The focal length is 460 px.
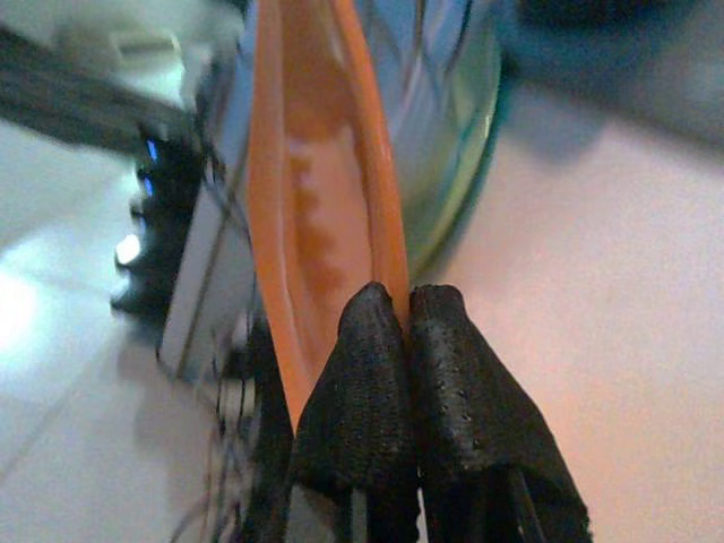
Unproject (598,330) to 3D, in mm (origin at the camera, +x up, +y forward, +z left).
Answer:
(-20, 160, -83)

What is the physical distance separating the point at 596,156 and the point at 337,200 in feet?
0.393

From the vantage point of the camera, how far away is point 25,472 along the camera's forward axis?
2.123 feet

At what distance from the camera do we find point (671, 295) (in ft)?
0.449

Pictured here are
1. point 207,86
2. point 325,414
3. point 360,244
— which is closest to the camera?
point 325,414

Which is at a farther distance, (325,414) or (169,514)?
(169,514)

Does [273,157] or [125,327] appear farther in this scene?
[125,327]

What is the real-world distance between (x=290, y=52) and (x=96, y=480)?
0.717 metres

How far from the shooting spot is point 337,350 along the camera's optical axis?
0.247ft

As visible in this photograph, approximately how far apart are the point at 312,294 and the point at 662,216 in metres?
0.120

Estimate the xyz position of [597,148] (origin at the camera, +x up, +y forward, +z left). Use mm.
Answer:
(55, 199, -103)

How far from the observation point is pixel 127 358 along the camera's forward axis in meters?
0.836

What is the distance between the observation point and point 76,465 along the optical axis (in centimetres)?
66.4

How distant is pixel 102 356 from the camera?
2.695 ft

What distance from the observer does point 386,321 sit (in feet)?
0.257

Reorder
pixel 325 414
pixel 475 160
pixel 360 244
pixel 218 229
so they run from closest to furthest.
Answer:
pixel 325 414 < pixel 360 244 < pixel 475 160 < pixel 218 229

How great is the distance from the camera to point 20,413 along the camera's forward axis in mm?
708

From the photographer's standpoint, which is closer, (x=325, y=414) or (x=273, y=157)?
(x=325, y=414)

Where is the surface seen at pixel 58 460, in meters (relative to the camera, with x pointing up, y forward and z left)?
(-0.269, 0.666, 0.439)

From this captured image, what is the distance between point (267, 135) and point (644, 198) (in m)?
0.137

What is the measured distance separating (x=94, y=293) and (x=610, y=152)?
99.7cm

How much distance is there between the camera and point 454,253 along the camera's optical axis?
1.056 ft
